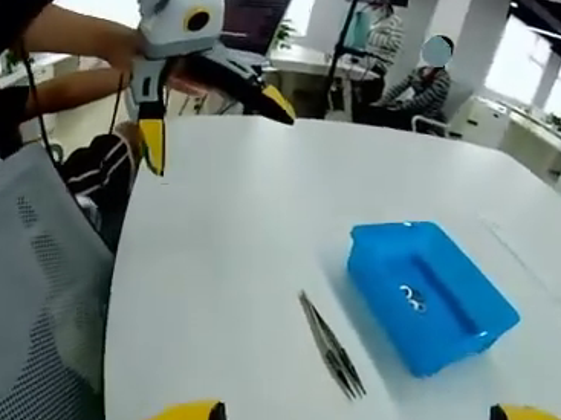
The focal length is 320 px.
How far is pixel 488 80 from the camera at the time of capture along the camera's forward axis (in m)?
3.980

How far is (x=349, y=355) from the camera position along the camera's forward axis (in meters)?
0.253

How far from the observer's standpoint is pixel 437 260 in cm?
34.8

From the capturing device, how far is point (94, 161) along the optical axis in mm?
820

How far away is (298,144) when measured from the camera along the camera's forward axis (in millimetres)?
658

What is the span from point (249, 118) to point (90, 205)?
42.3cm

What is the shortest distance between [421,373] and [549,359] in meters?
0.191

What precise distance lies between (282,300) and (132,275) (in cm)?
15.9

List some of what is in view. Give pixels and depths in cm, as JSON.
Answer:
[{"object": "container", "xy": [428, 295], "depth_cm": 32.3}]

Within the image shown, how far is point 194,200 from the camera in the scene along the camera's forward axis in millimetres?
434

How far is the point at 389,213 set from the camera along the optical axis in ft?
1.542

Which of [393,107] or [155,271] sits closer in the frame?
[155,271]

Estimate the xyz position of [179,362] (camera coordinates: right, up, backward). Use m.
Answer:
(-0.088, -0.117, -0.232)

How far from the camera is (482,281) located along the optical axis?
0.935 feet

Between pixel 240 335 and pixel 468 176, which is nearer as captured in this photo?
pixel 240 335

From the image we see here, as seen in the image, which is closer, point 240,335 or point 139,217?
point 240,335

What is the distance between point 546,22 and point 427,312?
5.867m

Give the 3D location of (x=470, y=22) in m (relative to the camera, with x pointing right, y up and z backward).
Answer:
(2.221, 2.627, -3.199)
